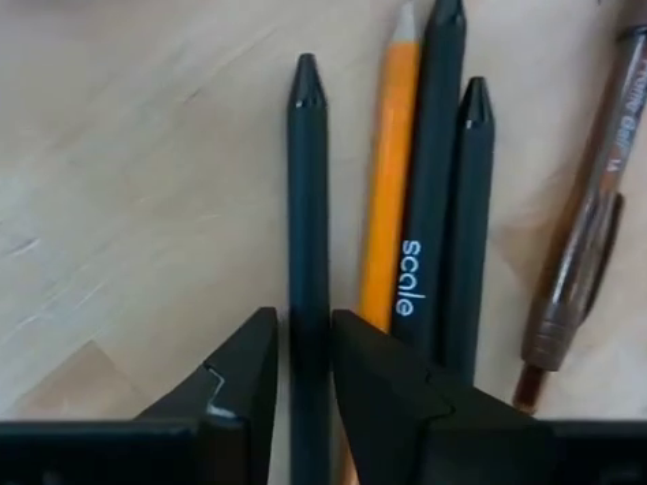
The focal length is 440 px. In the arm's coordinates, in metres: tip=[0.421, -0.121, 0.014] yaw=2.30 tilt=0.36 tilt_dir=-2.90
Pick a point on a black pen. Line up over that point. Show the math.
Black pen: at (305, 246)
Going straight down, the gripper lands at: (305, 328)
Gap right in the image ≈ -0.003 m
Gap up in the image ≈ 0.020 m
Image right, in the arm's axes = (cos(yaw), sin(yaw)) = (cos(2.30), sin(2.30)) = (-0.666, 0.746)
Image up, in the arm's axes = (-sin(yaw), cos(yaw)) = (-0.746, -0.666)
Move = gap right × image right + gap up × image up = -0.003 × (-0.666, 0.746) + 0.020 × (-0.746, -0.666) = (-0.013, -0.016) m
New position = tip + move = (0.421, -0.121) + (-0.013, -0.016) = (0.408, -0.137) m
Length of the move = √((-0.013)² + (-0.016)²) = 0.021 m
Lined up before moving (within 0.02 m)? 0.021 ≥ 0.02, so no
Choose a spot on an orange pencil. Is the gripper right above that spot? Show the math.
Orange pencil: at (386, 191)
Going straight down, the gripper lands at: (305, 328)
Gap right in the image ≈ 0.017 m
Gap up in the image ≈ 0.033 m
Image right, in the arm's axes = (cos(yaw), sin(yaw)) = (cos(2.30), sin(2.30)) = (-0.666, 0.746)
Image up, in the arm's axes = (-sin(yaw), cos(yaw)) = (-0.746, -0.666)
Move = gap right × image right + gap up × image up = 0.017 × (-0.666, 0.746) + 0.033 × (-0.746, -0.666) = (-0.036, -0.009) m
New position = tip + move = (0.421, -0.121) + (-0.036, -0.009) = (0.385, -0.130) m
Length of the move = √((-0.036)² + (-0.009)²) = 0.037 m
Lined up (within 0.02 m)? 0.037 ≥ 0.02, so no
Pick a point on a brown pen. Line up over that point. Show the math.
Brown pen: at (595, 205)
Going straight down, the gripper lands at: (305, 328)
Gap right in the image ≈ 0.073 m
Gap up in the image ≈ 0.030 m
Image right, in the arm's axes = (cos(yaw), sin(yaw)) = (cos(2.30), sin(2.30)) = (-0.666, 0.746)
Image up, in the arm's axes = (-sin(yaw), cos(yaw)) = (-0.746, -0.666)
Move = gap right × image right + gap up × image up = 0.073 × (-0.666, 0.746) + 0.030 × (-0.746, -0.666) = (-0.071, 0.034) m
New position = tip + move = (0.421, -0.121) + (-0.071, 0.034) = (0.350, -0.087) m
Length of the move = √((-0.071)² + 0.034²) = 0.079 m
Lined up before moving (within 0.02 m)? 0.079 ≥ 0.02, so no
